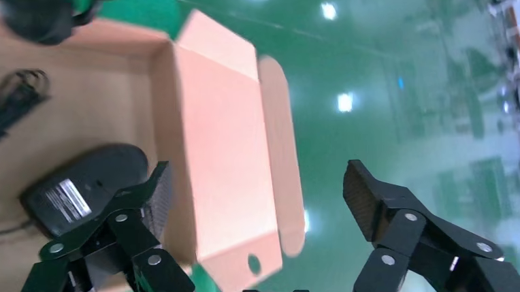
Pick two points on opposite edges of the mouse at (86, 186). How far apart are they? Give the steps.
Real size ≈ 9.9 cm
Edge pixels: (35, 218), (143, 153)
Apparent size = √((143 - 35)² + (218 - 153)²) = 126 px
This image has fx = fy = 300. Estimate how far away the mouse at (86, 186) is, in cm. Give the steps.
Distance from the camera = focal length × real size / apparent size = 300 × 9.9 / 126 = 23.6 cm
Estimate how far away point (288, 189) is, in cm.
44.3
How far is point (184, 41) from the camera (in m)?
0.318
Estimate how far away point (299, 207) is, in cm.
45.2
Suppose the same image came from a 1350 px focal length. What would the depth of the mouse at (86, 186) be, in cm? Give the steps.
Distance from the camera = focal length × real size / apparent size = 1350 × 9.9 / 126 = 106.1 cm
